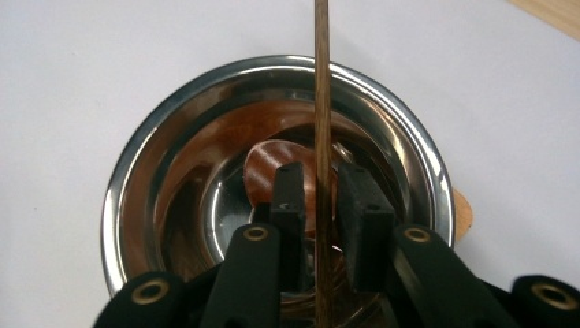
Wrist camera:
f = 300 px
- Report the depth value at the thin wooden stick at <322, 82>.
- approx. 4.5 in
- What distance is the steel bowl at <137, 178> from the camera at?
- approx. 5.0 in
- What's the depth of the point at <510, 161> in this frame?
- approx. 6.6 in
